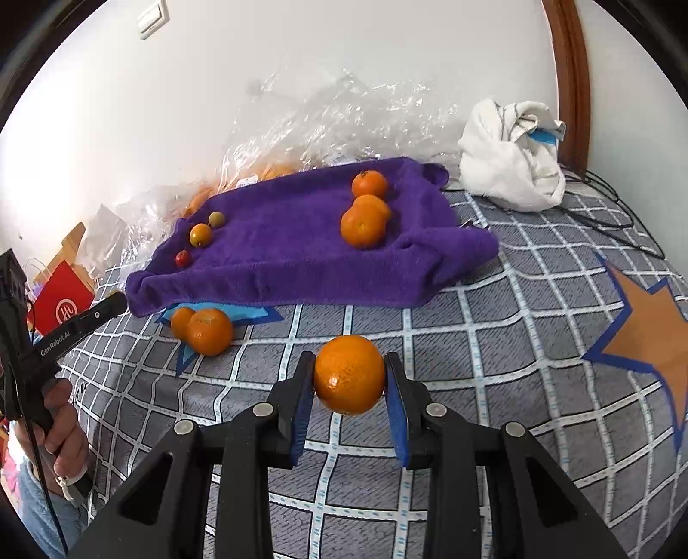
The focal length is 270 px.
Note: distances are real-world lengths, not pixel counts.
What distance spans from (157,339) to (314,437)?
20.9 cm

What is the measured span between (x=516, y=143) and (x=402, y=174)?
15.0 cm

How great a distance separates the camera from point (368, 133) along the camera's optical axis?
1.218 ft

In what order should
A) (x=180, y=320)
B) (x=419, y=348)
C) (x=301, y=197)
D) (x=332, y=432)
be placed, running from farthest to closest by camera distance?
(x=301, y=197)
(x=180, y=320)
(x=419, y=348)
(x=332, y=432)

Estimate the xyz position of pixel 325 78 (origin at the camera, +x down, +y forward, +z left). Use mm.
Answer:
(-380, 355, 43)

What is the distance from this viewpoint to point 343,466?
0.396ft

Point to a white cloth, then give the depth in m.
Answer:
[512,151], 0.205 m

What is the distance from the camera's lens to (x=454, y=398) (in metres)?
0.13

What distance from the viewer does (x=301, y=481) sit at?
11.6cm

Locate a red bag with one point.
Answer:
[60,303]

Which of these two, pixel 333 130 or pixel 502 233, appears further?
pixel 333 130

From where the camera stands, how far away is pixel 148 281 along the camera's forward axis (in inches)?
9.61

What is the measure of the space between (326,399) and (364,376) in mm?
19

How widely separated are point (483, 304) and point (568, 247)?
0.403ft

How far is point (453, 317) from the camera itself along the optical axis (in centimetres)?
17.2

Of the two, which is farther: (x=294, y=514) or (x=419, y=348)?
(x=419, y=348)

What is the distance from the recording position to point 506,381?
12.9 cm

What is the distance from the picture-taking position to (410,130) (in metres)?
0.36

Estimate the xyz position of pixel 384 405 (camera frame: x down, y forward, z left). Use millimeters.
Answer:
(65, 142, -20)
